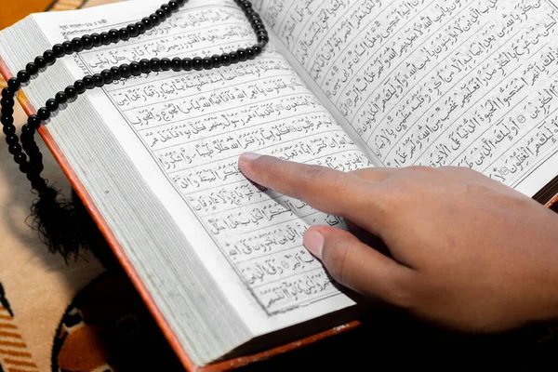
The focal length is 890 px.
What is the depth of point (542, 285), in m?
0.385
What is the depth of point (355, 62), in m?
0.486
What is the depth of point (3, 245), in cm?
51.4
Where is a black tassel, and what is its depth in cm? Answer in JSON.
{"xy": [58, 224], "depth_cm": 49.4}
